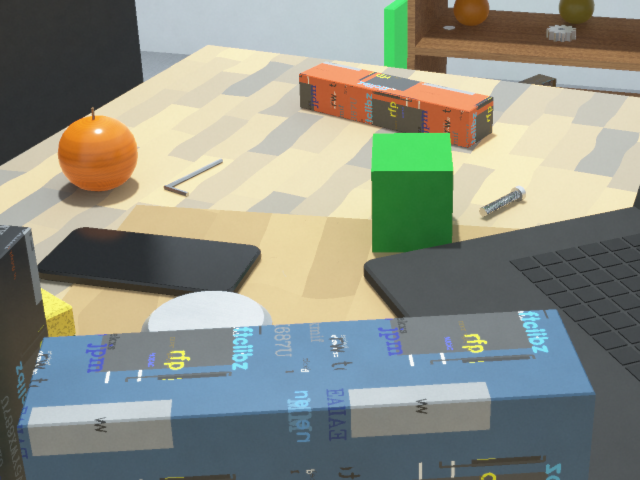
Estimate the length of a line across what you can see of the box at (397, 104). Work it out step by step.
Real size ~ 20.1 cm
Edge pixels: (299, 84), (492, 124)
Size in pixels = sqrt((492 - 299)**2 + (124 - 84)**2) = 197 px
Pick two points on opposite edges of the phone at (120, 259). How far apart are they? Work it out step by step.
Real size ~ 16.0 cm
Edge pixels: (50, 252), (249, 274)
Size in pixels = sqrt((249 - 50)**2 + (274 - 252)**2) = 200 px
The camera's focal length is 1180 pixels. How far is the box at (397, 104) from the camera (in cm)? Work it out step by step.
Depth = focal length * real size / size in pixels = 1180 * 20.1 / 197 = 120.4 cm
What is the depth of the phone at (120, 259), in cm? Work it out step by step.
Depth = focal length * real size / size in pixels = 1180 * 16.0 / 200 = 94.4 cm
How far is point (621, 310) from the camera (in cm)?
79.7
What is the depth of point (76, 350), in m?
0.50
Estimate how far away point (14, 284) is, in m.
0.56
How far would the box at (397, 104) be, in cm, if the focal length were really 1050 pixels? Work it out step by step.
Depth = focal length * real size / size in pixels = 1050 * 20.1 / 197 = 107.1 cm
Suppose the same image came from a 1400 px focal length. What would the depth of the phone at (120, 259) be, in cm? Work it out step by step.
Depth = focal length * real size / size in pixels = 1400 * 16.0 / 200 = 112.0 cm
